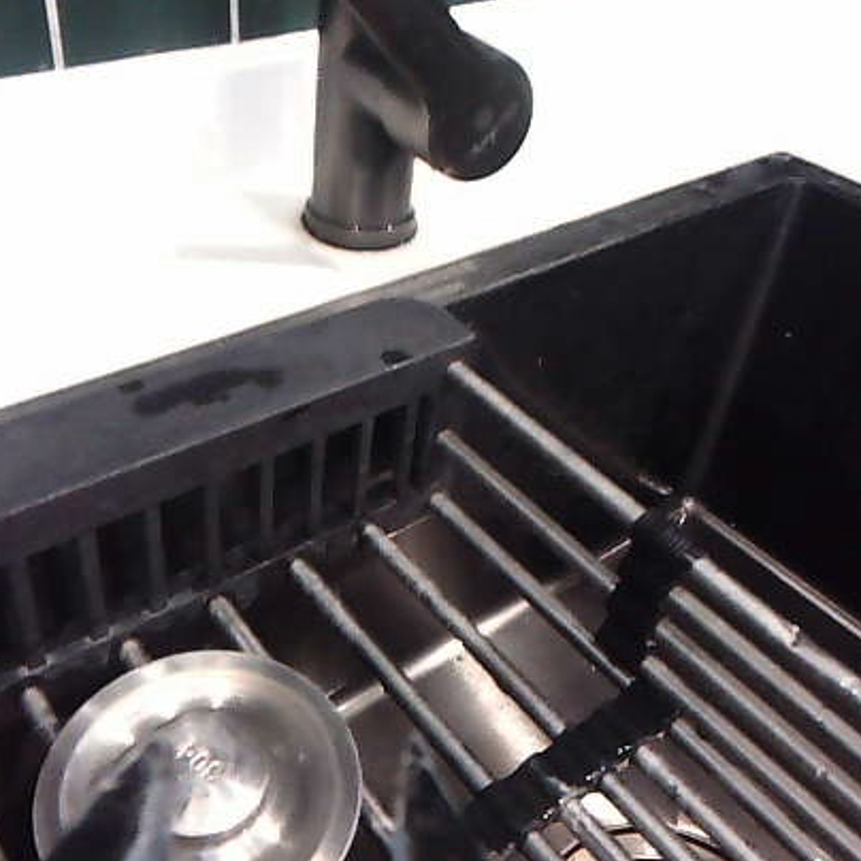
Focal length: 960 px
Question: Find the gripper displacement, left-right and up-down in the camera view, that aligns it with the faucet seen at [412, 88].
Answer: Right by 1.7 cm / up by 1.3 cm.

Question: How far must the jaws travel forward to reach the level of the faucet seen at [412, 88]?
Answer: 25.6 cm.

